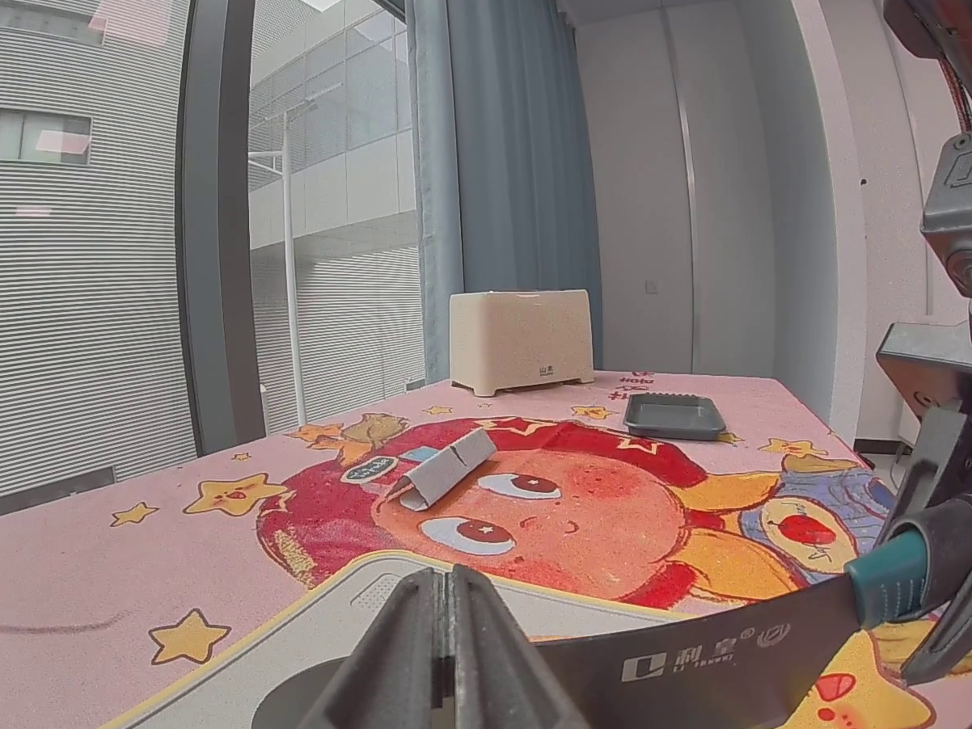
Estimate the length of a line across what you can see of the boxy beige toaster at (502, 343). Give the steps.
True span ≈ 24.5 cm
Opposite edges: (449, 346), (591, 339)
Apparent span = √((591 - 449)² + (346 - 339)²) = 142 px
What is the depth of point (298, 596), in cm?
19.0
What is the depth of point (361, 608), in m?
0.178
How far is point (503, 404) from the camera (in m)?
0.579
